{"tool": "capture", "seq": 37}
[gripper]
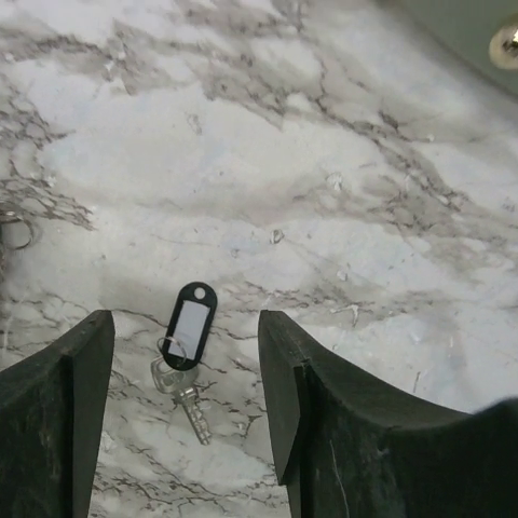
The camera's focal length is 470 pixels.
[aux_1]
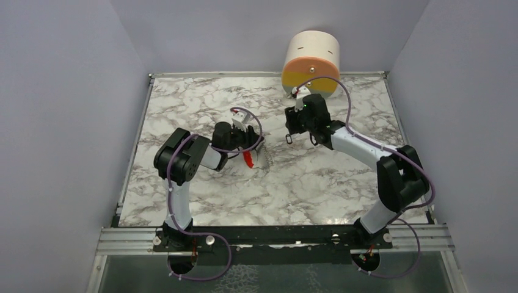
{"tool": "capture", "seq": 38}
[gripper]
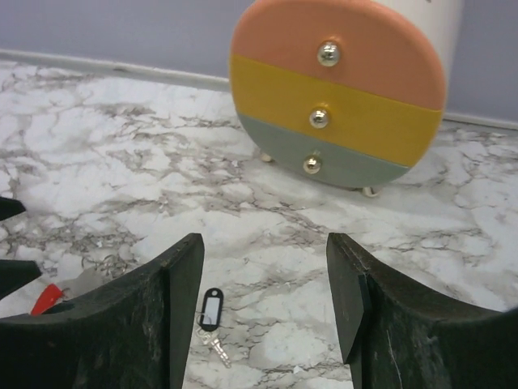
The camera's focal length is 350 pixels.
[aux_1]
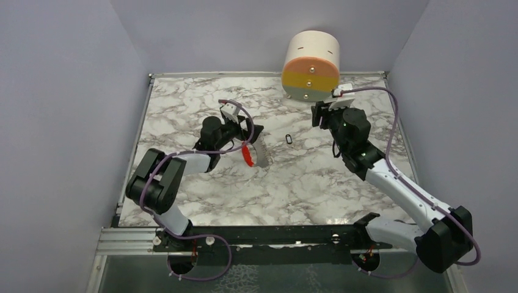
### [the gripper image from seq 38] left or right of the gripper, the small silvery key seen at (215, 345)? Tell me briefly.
Left!

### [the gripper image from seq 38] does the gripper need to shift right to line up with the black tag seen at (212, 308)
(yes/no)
No

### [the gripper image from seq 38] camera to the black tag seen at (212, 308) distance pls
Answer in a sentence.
The black tag seen at (212, 308) sits about 39.0 cm away.

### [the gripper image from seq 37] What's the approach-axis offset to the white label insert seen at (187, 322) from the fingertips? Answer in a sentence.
It's 5.7 cm.

